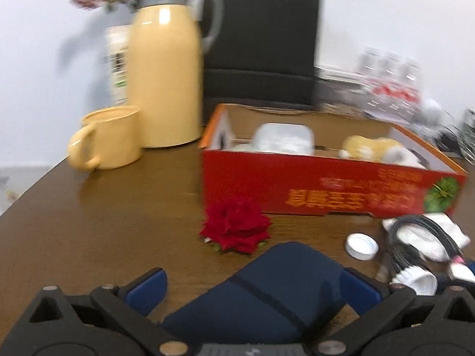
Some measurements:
Operator: Need depth of the yellow mug from the camera. I need it in m. Reply in plain English.
Robot: 0.343 m, roughly.
Operator: Estimate depth: the red rose near <236, 223>. I need it in m. Reply in plain English.
Robot: The red rose near <236, 223> sits about 0.227 m away.
Operator: Compute the depth of the red box in camera coordinates. I need it in m. Reply in plain English.
Robot: Roughly 0.267 m.
Operator: Judging by the image, how wide do you think the red rose near <236, 223> is? I need it in m. Reply in plain English.
Robot: Just about 0.053 m.
